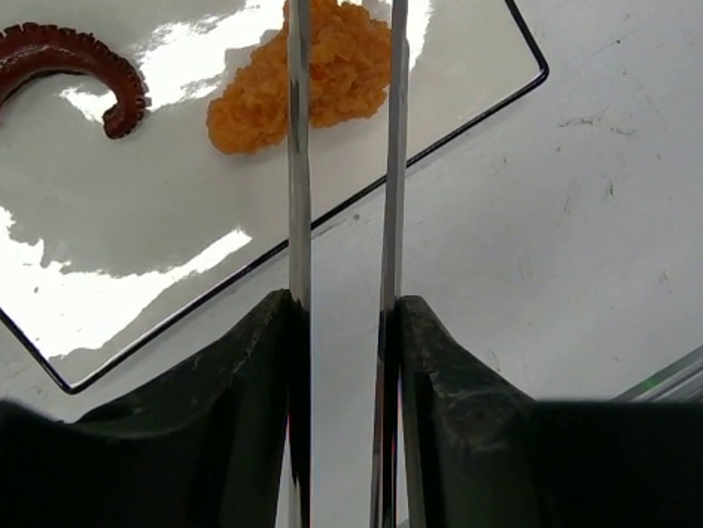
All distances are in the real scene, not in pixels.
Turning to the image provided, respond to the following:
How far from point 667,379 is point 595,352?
51 mm

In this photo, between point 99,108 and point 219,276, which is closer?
point 99,108

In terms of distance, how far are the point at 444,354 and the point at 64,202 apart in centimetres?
16.4

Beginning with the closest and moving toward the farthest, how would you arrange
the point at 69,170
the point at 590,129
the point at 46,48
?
1. the point at 46,48
2. the point at 69,170
3. the point at 590,129

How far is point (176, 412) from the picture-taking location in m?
0.08

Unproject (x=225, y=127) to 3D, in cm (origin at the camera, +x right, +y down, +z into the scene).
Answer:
(-4.2, -4.5, 19.4)

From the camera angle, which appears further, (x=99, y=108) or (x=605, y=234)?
(x=605, y=234)

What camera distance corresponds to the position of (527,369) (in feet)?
0.93

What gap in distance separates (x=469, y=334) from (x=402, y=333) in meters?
0.16

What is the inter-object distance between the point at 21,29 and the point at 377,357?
0.18m

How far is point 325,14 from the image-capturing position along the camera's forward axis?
18.1 centimetres

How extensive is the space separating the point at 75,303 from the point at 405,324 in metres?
0.15

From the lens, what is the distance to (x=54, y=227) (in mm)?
211

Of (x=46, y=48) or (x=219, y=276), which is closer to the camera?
(x=46, y=48)

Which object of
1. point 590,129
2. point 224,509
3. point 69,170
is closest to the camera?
point 224,509

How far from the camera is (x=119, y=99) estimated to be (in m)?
0.20

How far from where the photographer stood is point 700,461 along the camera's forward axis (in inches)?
1.25

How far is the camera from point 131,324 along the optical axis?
0.734 ft

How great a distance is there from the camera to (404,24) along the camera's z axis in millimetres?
199

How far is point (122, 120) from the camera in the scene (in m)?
0.20

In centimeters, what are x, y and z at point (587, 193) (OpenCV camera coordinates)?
(10.5, -3.2, 25.6)

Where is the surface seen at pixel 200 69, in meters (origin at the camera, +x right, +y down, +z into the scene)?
(-0.053, -0.068, 0.203)

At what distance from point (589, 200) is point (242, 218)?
152 mm
